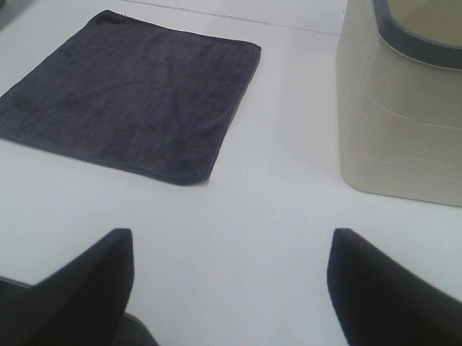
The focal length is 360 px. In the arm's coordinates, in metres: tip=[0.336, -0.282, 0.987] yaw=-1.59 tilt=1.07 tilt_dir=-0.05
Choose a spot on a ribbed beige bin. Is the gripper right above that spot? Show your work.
Ribbed beige bin: pixel (400, 137)
Going straight down, the gripper lands: below the picture
Offset right in the picture ≈ 0.178 m
Offset up in the picture ≈ 0.190 m
Picture right, in the arm's axes = (cos(yaw), sin(yaw)) = (cos(-1.59), sin(-1.59)) = (-0.019, -1.000)
Picture up, in the arm's axes = (-sin(yaw), cos(yaw)) = (1.000, -0.019)
Move = offset right · picture right + offset up · picture up = 0.178 · (-0.019, -1.000) + 0.190 · (1.000, -0.019) = (0.187, -0.182) m
New position = tip + move = (0.336, -0.282) + (0.187, -0.182) = (0.523, -0.464) m
Length of the move = √(0.187² + (-0.182)²) = 0.261 m
Lined up (within 0.02 m)? 0.261 ≥ 0.02, so no
